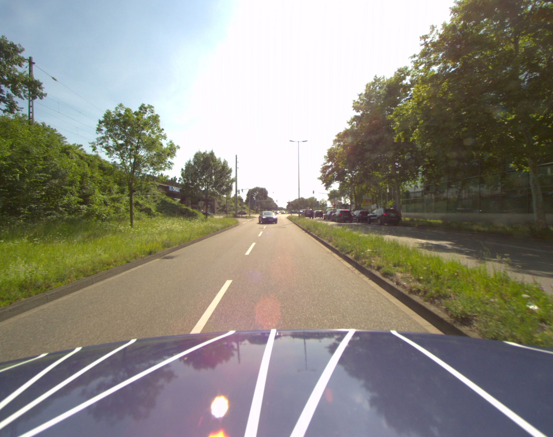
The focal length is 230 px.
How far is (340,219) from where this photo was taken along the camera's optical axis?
28.0 meters

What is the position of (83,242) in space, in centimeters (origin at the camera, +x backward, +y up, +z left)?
(-929, -95, 774)

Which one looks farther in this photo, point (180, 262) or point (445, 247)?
point (445, 247)

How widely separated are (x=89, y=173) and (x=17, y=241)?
964 cm

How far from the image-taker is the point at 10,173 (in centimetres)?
1035

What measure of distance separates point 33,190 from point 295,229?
15.1 meters

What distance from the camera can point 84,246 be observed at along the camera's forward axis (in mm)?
8638

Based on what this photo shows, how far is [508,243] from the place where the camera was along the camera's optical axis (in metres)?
12.1

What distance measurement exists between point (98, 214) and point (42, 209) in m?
2.91

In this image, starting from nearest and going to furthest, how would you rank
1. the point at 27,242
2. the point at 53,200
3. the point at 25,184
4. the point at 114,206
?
1. the point at 27,242
2. the point at 25,184
3. the point at 53,200
4. the point at 114,206

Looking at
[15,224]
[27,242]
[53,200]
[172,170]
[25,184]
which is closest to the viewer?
[27,242]

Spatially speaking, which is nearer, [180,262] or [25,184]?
[180,262]

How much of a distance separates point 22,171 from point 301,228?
15467 millimetres

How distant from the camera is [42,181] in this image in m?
10.7

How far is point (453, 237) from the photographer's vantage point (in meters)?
14.4

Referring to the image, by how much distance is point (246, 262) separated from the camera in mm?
7531

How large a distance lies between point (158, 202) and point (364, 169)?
25183 millimetres

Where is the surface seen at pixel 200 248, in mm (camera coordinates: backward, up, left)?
(-10575, -1362, 3475)

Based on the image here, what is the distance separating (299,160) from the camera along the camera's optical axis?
96.3 feet

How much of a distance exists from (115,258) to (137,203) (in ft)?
50.4

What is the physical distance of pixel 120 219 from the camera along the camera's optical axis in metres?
15.6

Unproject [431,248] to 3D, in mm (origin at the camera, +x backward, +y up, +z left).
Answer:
(-9606, -1226, -6301)
